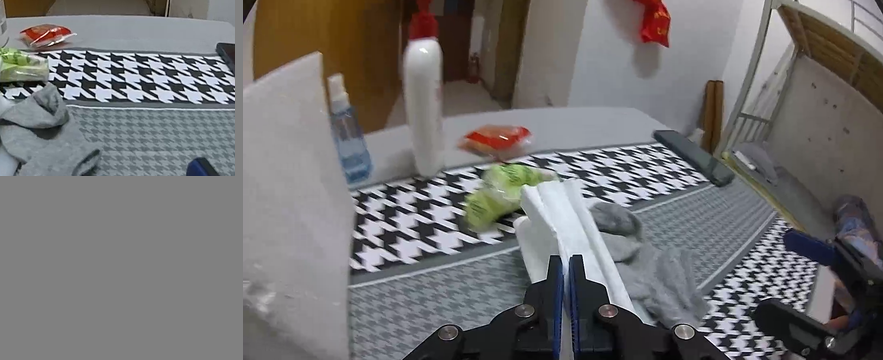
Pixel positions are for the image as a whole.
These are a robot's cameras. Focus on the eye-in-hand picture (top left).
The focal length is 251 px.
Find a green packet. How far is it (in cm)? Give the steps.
Location: (20, 63)
Opposite edges: (19, 50), (19, 82)
Apparent size = 82 - 50 = 32 px
True size ≈ 3.9 cm
Distance from the camera = focal length × true size / apparent size = 251 × 3.9 / 32 = 30.6 cm
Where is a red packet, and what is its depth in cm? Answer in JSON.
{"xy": [47, 33], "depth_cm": 37.5}
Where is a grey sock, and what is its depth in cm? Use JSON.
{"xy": [47, 147], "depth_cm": 21.8}
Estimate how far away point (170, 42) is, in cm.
39.8
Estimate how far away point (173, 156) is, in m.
0.208
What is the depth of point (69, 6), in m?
3.058
